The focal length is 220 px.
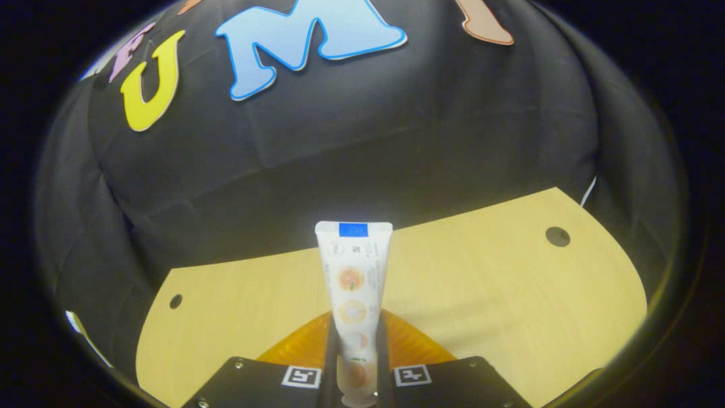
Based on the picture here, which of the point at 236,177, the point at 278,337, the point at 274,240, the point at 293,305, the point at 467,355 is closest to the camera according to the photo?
the point at 467,355

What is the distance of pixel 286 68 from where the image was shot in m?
0.306

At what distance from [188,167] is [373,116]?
0.448 m

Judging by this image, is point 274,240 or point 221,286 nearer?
point 221,286

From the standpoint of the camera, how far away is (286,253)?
0.425 metres

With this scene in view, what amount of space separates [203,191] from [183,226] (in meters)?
0.188

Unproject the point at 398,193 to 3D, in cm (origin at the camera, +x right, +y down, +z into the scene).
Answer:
(7.5, -2.4, 44.3)

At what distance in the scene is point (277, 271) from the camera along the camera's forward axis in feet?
1.249

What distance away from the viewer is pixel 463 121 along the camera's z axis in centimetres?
36.6

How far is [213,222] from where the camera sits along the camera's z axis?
19.01 inches

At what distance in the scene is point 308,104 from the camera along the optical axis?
345 mm

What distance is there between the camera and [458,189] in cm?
44.5

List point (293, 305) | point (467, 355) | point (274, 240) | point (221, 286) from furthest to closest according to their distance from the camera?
point (274, 240)
point (221, 286)
point (293, 305)
point (467, 355)

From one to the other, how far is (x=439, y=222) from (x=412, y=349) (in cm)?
37.1

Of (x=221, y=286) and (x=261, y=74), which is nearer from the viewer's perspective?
(x=261, y=74)

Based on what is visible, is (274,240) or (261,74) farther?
(274,240)

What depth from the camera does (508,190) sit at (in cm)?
45.6

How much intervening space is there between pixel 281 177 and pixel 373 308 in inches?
15.00

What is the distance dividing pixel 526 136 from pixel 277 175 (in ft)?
1.902

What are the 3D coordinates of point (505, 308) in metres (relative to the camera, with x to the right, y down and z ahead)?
(0.200, 0.158, 0.216)

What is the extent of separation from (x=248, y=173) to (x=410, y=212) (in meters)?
0.369

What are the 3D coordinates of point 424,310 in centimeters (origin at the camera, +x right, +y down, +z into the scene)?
(8.6, 16.4, 25.4)

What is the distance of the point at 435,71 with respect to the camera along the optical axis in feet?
1.010
